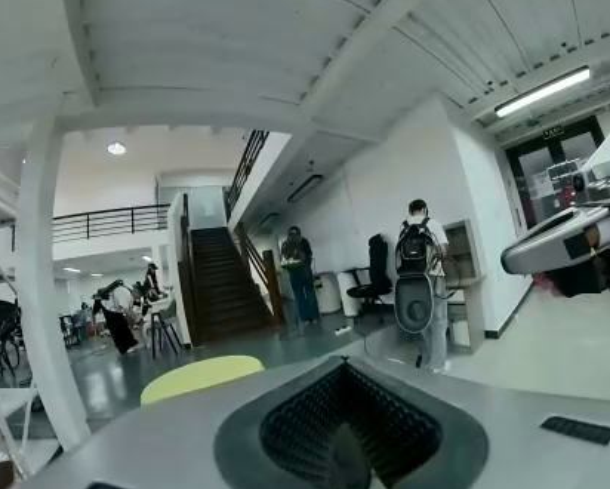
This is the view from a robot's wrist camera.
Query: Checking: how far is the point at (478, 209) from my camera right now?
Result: That's 187.9 cm.
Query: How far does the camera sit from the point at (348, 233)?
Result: About 373.1 cm.
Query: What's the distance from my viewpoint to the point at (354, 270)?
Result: 326.0 cm from the camera.
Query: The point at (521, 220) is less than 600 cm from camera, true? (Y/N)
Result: Y.
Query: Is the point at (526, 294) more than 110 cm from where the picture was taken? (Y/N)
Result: Y.
